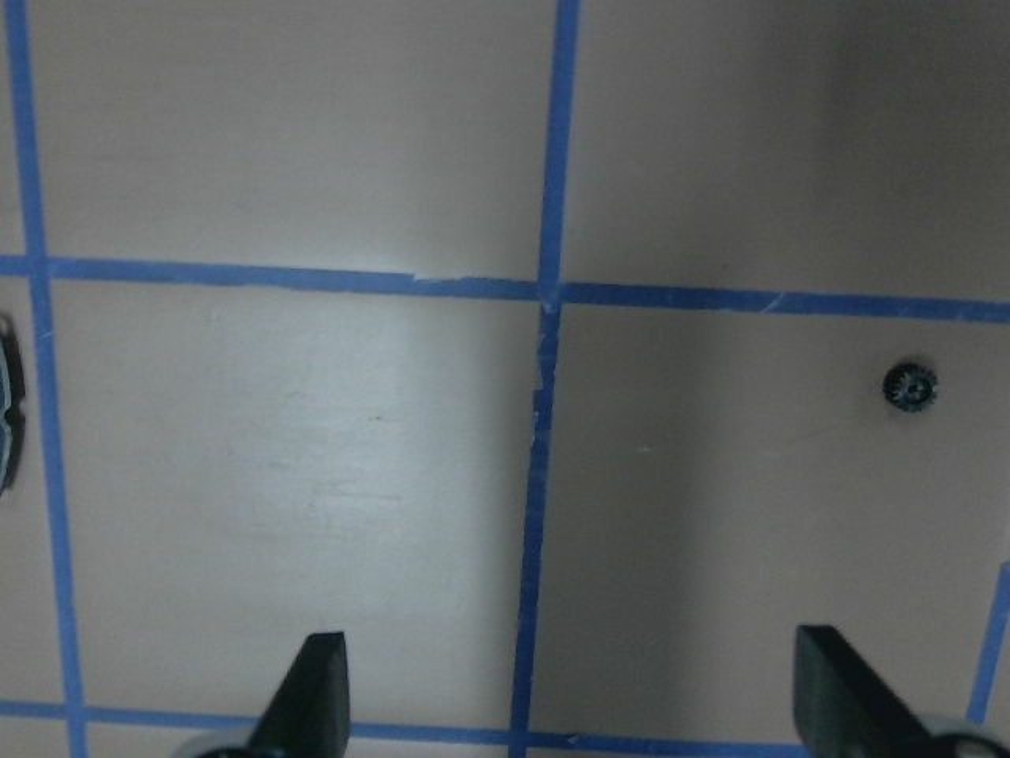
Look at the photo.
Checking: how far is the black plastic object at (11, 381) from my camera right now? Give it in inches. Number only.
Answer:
13.8
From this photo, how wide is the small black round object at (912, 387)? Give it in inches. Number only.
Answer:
1.0
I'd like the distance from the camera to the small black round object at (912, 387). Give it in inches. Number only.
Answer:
13.4
